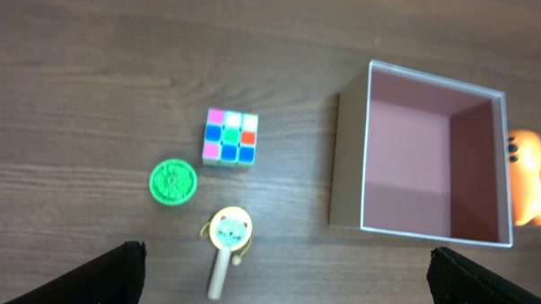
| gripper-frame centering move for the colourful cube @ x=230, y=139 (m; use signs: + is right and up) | [-0.063, -0.053] |
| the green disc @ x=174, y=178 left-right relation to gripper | left |
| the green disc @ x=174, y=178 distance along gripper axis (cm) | 21.0 |
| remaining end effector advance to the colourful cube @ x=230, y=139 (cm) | 22.0 |
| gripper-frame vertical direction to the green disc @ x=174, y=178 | down |
